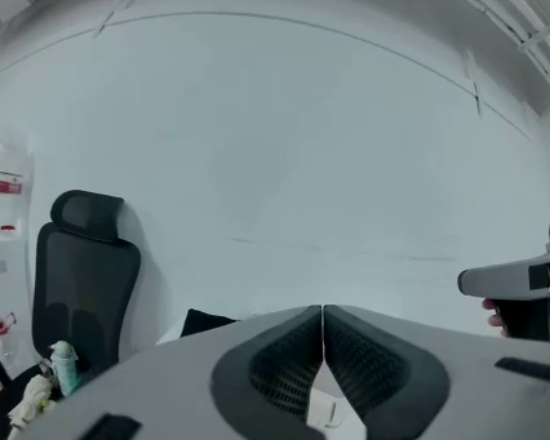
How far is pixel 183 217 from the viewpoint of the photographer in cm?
72.5

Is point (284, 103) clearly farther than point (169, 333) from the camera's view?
Yes

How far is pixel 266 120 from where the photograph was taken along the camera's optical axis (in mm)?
732

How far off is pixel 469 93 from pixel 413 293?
1.34 meters

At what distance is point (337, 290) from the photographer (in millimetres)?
712

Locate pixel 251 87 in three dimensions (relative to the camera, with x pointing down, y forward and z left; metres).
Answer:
(-0.555, 0.737, 0.122)

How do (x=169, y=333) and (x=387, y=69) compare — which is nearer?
(x=169, y=333)

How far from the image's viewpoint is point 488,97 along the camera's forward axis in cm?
72.0

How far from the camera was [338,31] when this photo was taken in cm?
74.2

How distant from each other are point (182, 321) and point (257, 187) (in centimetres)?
54.6

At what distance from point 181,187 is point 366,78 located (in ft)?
3.12

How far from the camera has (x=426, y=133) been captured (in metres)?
0.72

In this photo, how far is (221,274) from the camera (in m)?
0.72

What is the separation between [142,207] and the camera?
72.8cm

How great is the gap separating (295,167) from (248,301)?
1.753 feet

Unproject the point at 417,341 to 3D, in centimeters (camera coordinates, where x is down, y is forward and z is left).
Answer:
(4.8, 5.4, -5.1)

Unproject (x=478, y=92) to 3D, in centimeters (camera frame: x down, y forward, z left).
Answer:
(-90.3, 71.9, -134.0)

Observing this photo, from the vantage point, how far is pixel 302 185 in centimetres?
72.4

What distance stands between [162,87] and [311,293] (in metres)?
1.09

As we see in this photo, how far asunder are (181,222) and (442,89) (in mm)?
1502

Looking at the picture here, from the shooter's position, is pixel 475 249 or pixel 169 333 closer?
pixel 169 333
